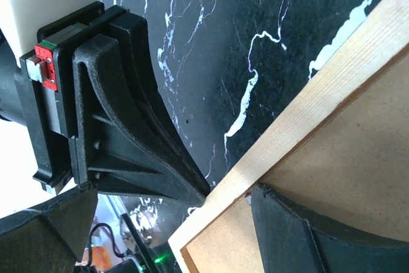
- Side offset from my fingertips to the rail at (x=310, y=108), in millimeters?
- Maybe 56 millimeters to the right.
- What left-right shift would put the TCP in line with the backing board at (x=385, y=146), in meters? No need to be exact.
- Something like 0.08 meters to the right.
